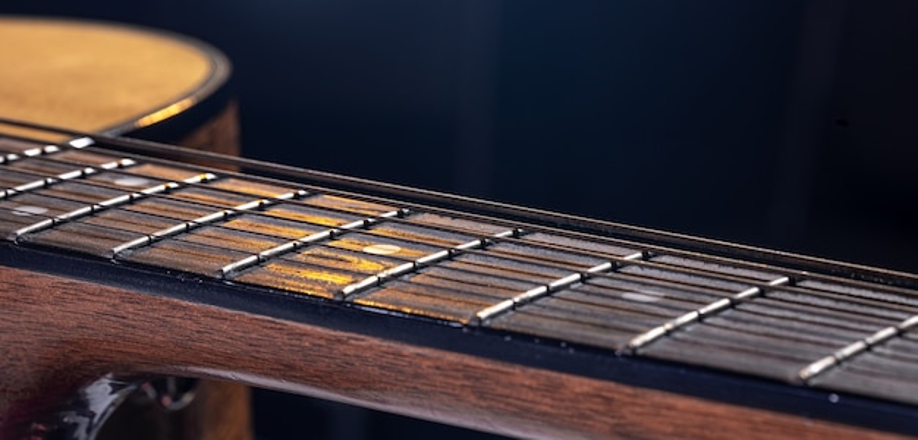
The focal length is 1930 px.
What's the range from the camera to the fret wire located at x=106, y=206? 36.1 centimeters.
